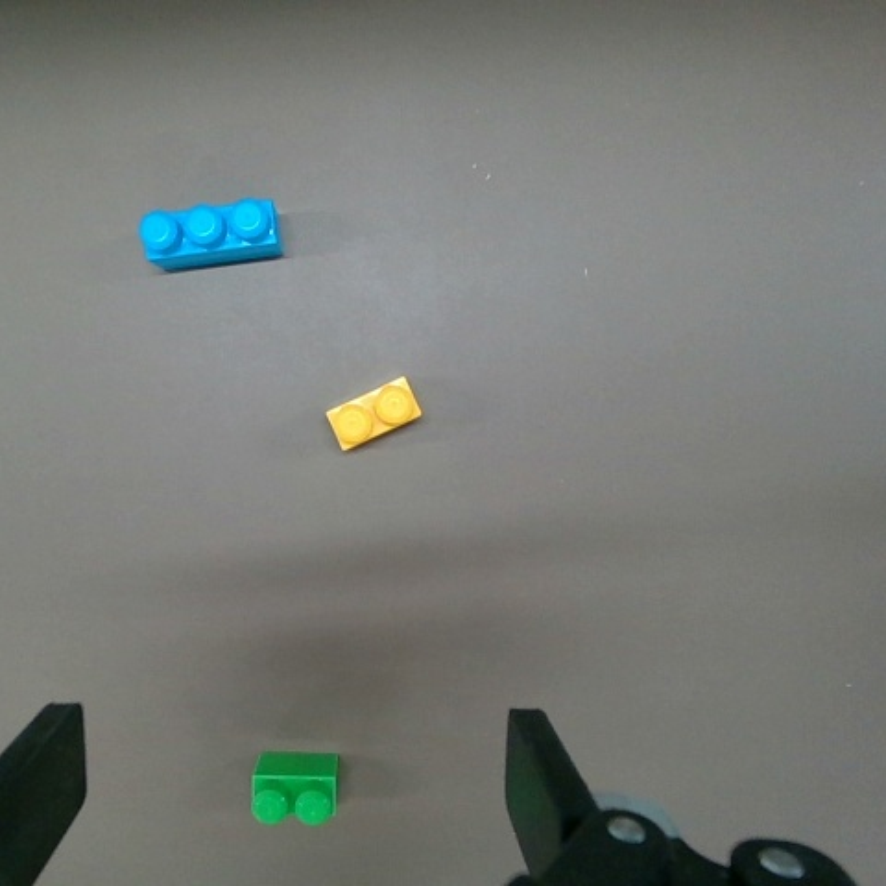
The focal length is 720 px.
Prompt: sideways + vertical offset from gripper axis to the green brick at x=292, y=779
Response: left: 30 mm / down: 214 mm

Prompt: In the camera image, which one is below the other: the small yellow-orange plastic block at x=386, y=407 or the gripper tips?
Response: the gripper tips

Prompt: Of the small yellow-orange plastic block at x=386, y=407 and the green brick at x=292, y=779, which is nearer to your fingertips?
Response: the small yellow-orange plastic block

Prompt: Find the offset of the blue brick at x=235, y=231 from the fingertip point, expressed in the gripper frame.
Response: left: 67 mm / up: 185 mm / forward: 349 mm

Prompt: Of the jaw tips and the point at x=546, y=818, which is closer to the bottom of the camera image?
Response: the point at x=546, y=818

